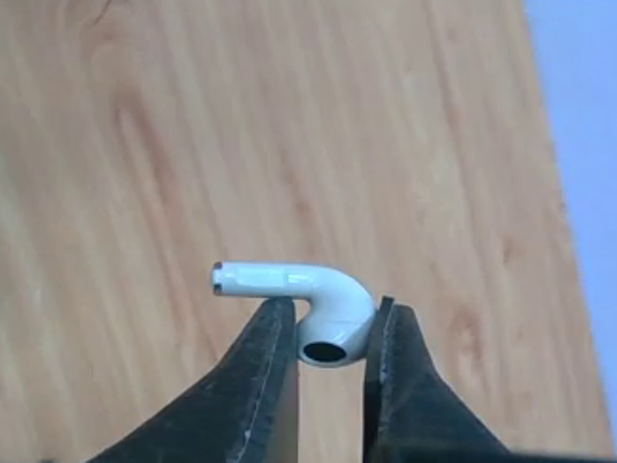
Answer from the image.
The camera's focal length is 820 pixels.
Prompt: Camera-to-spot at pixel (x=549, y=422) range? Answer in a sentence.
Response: The spot at pixel (x=549, y=422) has a depth from the camera of 57.3 cm.

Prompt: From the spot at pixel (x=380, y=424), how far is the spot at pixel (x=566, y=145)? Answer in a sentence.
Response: The distance of the spot at pixel (x=380, y=424) from the spot at pixel (x=566, y=145) is about 54.3 cm.

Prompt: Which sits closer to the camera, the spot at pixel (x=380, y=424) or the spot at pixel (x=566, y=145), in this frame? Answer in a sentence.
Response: Measured from the camera, the closer of the spot at pixel (x=380, y=424) and the spot at pixel (x=566, y=145) is the spot at pixel (x=380, y=424).

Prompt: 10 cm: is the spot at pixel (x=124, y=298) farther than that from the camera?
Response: yes

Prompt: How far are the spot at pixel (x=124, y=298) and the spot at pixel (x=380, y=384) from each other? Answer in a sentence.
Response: The straight-line distance between the spot at pixel (x=124, y=298) and the spot at pixel (x=380, y=384) is 26.0 cm.

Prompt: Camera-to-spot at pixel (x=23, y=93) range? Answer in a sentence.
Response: The spot at pixel (x=23, y=93) lies at roughly 32.2 cm from the camera.

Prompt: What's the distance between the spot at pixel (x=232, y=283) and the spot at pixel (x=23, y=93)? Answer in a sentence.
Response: The spot at pixel (x=23, y=93) lies at a distance from the spot at pixel (x=232, y=283) of about 21.1 cm.

